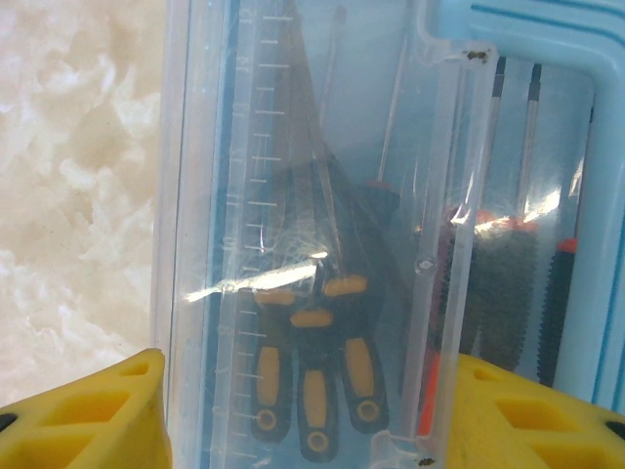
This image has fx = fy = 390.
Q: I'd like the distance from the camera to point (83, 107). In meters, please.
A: roughly 0.225m
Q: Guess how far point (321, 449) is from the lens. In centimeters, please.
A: roughly 9.6cm
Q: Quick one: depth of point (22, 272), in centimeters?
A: roughly 24.0cm
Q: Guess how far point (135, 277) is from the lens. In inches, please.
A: roughly 9.0in
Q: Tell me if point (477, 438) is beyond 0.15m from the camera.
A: no
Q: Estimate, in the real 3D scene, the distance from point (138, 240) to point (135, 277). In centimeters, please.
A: roughly 2.3cm
